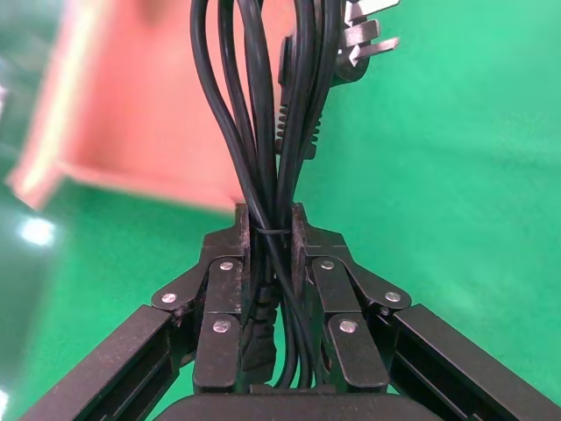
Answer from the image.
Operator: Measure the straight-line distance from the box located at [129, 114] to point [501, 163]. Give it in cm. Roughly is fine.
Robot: 32 cm
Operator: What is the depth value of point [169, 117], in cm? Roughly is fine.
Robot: 34 cm
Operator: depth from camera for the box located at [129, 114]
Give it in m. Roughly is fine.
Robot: 0.36 m
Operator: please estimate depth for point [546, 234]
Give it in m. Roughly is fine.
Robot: 0.28 m
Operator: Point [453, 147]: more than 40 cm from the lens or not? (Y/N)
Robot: N
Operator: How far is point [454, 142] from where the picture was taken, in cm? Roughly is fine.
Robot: 30 cm
